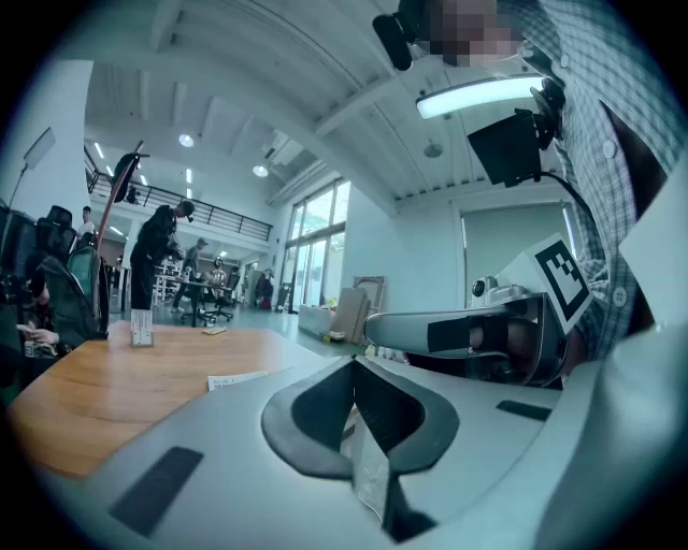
**Question:** Depth reading at the spot at [460, 273] (m)? Use a full sentence.
**Answer:** The distance from the camera to the spot at [460, 273] is 2.08 m.

**Question:** Give an estimate of the distance between the spot at [266, 208] and the spot at [268, 219]. Use m. Use a full sentence.
**Answer:** The distance from the spot at [266, 208] to the spot at [268, 219] is 0.44 m.

**Question:** Checking: how far is the spot at [472, 255] from my camera right now (m)? Use a full sentence.
**Answer:** The depth of the spot at [472, 255] is 2.13 m.

